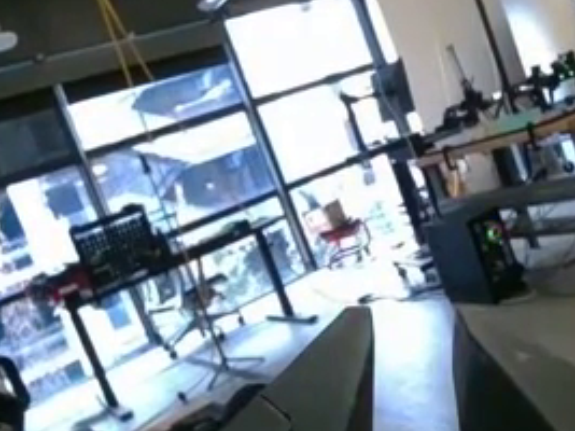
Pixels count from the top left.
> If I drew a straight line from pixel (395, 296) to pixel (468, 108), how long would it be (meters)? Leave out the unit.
1.27
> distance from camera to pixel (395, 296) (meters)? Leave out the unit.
4.45
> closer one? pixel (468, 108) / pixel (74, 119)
pixel (468, 108)
